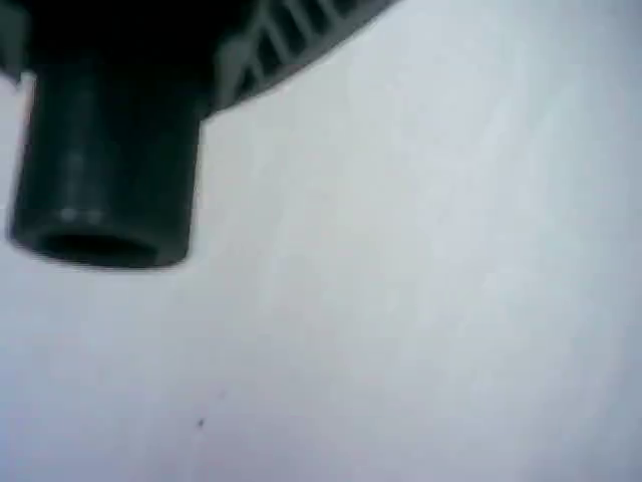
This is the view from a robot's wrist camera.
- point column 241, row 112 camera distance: 31.7cm.
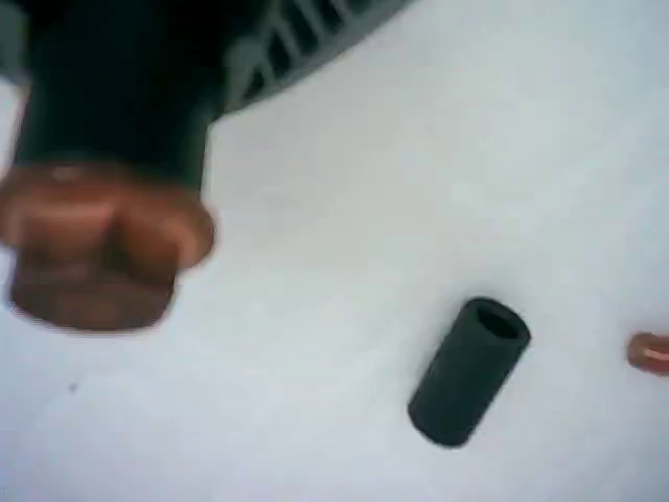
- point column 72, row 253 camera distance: 5.8cm.
